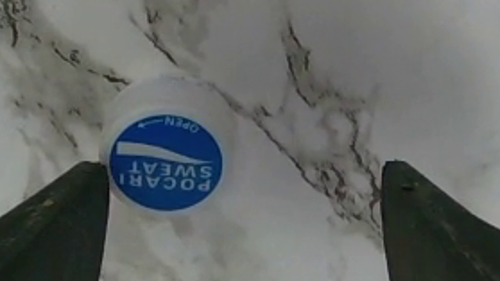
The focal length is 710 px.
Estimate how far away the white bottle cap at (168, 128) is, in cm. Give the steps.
Physical size ≈ 3.0 cm
Edges: (158, 213), (174, 78)
Apparent size = √((174 - 158)² + (213 - 78)²) = 136 px
Distance = focal length × physical size / apparent size = 710 × 3.0 / 136 = 15.7 cm
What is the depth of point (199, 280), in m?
0.19
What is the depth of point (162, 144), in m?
0.15
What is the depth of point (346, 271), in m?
0.19
